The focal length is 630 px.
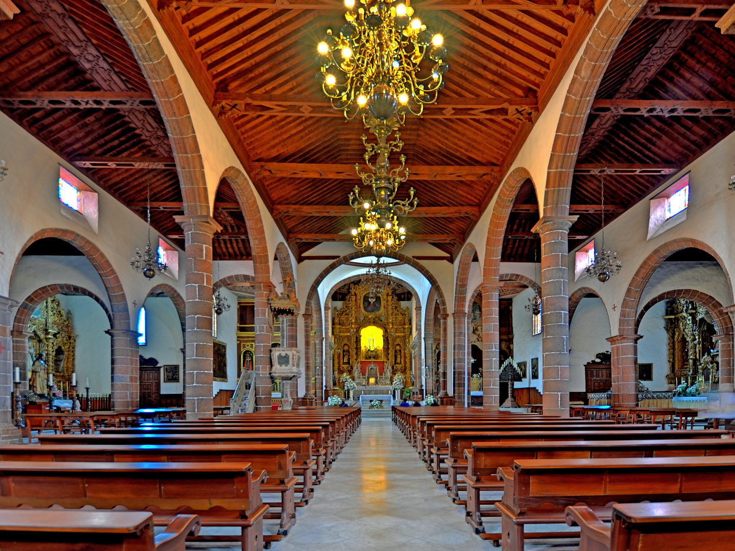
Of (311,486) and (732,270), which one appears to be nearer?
(311,486)

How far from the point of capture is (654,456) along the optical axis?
446 centimetres

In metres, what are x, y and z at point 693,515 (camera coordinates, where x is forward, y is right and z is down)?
(1.94, 1.00, 0.73)

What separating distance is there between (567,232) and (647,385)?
13969 mm

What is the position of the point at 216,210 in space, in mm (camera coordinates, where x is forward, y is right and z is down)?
(18002, -4302, -1835)

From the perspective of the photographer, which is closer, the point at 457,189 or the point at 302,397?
the point at 457,189

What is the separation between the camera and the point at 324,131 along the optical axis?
47.3 feet

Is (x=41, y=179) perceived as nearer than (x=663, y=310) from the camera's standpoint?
Yes

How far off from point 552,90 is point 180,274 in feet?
44.7

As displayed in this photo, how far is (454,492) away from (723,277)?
13.1 meters

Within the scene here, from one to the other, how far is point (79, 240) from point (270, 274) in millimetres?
4526

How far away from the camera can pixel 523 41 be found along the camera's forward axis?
10.0 m

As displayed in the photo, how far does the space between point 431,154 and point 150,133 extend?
6.60 m

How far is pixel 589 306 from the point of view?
22903mm

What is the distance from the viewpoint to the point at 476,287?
73.9 ft

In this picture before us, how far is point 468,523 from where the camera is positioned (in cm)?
521

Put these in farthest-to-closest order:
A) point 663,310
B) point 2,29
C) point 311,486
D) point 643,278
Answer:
point 663,310, point 643,278, point 2,29, point 311,486

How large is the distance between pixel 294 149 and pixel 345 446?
6715 millimetres

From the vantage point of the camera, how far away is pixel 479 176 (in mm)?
14569

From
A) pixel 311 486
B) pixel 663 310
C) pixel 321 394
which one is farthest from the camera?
pixel 321 394

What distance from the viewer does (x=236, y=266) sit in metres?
22.8

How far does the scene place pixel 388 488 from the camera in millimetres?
7019

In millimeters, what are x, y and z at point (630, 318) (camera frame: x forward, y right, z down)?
(16419, 6809, 1105)
